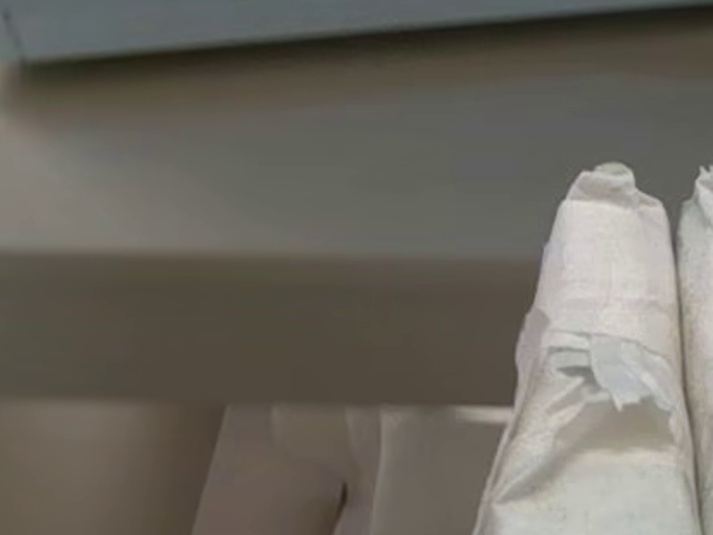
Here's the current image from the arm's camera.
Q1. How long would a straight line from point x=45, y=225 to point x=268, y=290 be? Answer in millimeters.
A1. 79 mm

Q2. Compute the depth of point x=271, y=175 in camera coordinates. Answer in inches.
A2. 16.4 in

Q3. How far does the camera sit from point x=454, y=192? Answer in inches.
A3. 15.8 in

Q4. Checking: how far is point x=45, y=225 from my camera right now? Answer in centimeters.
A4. 41.5 cm

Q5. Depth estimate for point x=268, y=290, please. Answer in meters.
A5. 0.405 m

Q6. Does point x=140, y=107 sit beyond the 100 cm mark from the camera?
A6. nope

